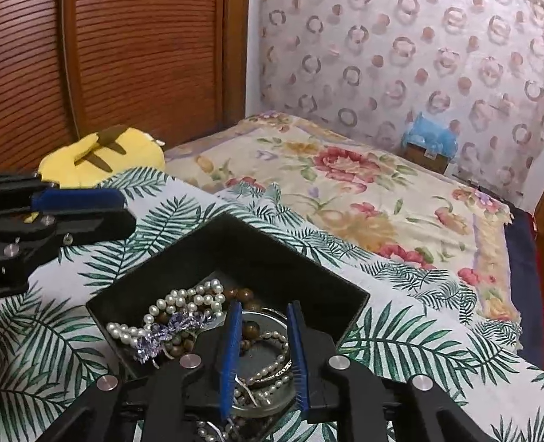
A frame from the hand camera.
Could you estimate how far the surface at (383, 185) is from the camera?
around 96.0 cm
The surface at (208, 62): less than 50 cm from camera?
no
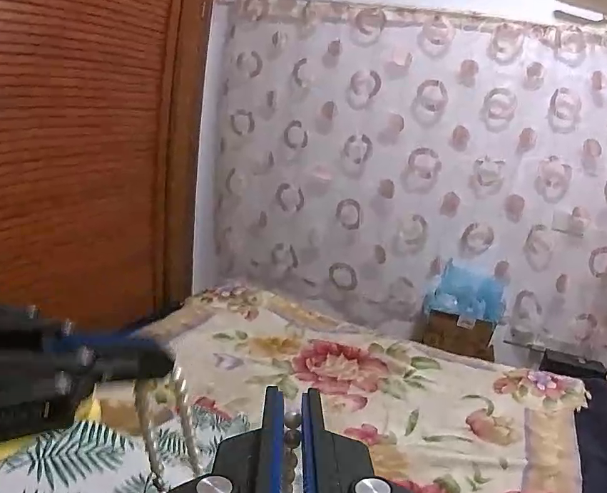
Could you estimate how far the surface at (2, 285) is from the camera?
around 85.4 cm
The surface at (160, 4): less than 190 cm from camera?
yes
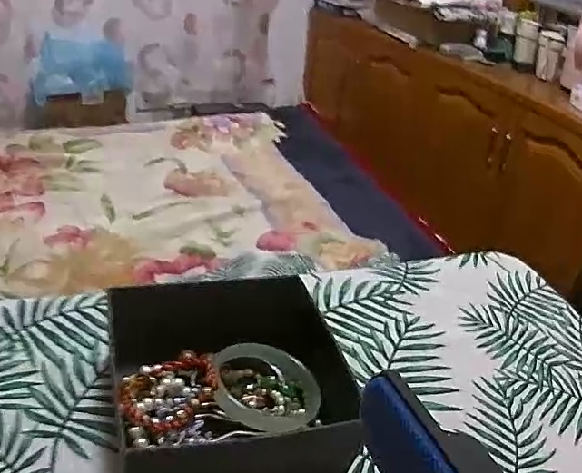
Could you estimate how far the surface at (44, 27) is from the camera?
around 183.2 cm
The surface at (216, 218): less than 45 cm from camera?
no
